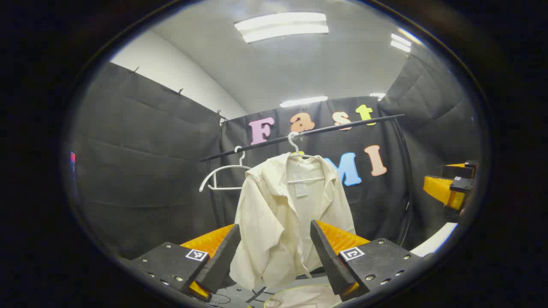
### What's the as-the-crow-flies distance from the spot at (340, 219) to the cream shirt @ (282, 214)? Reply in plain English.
That's roughly 0.235 metres.

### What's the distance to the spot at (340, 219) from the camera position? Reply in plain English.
Approximately 0.428 metres.

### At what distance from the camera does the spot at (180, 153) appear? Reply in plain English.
Looks like 0.918 metres.

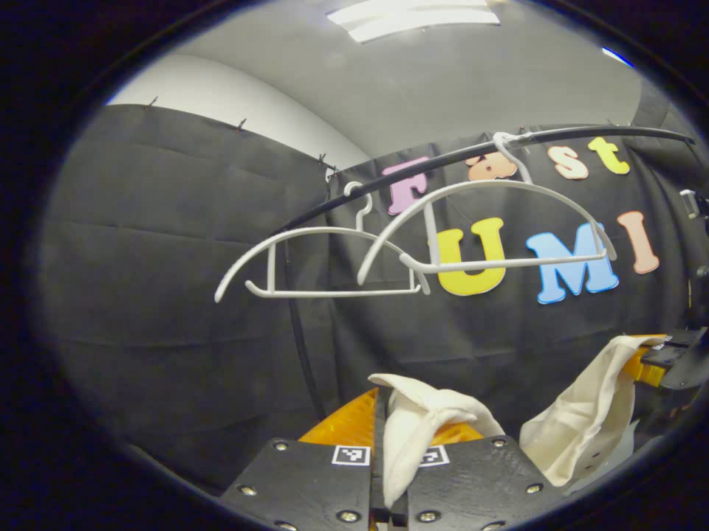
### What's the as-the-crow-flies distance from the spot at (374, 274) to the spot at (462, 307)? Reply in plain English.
That's roughly 0.427 metres.

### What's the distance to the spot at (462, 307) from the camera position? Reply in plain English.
Approximately 0.787 metres.

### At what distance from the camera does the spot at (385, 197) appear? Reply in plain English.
Looks like 1.183 metres.

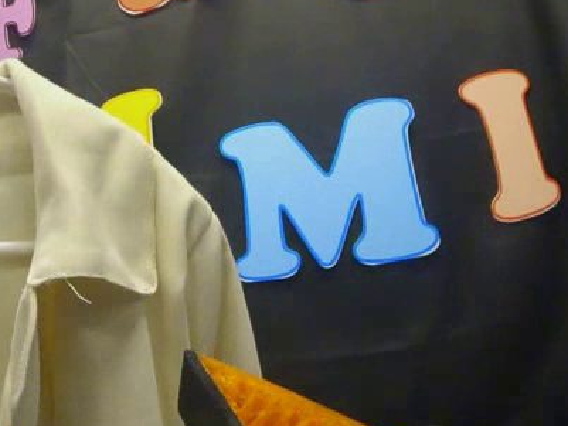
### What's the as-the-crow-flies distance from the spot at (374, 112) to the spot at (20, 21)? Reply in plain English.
That's roughly 0.769 metres.

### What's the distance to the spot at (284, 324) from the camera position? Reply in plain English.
Approximately 0.746 metres.

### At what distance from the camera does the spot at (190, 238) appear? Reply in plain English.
Looks like 0.204 metres.

